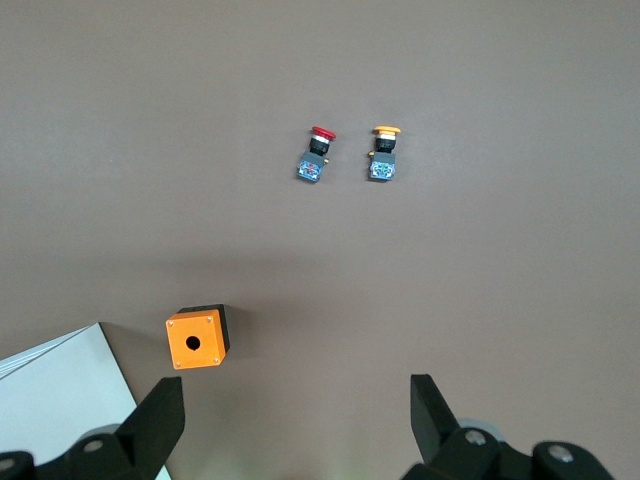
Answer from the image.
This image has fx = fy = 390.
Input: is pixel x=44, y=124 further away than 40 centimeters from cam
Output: yes
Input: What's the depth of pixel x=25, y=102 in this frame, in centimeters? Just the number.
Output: 59.1
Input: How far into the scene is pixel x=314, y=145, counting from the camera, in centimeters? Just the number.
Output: 57.2
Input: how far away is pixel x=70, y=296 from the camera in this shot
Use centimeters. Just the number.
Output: 63.0
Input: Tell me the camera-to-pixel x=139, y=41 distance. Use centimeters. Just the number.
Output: 57.7
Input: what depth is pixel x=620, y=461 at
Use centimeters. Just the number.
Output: 65.9
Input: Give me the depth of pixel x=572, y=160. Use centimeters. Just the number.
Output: 59.3
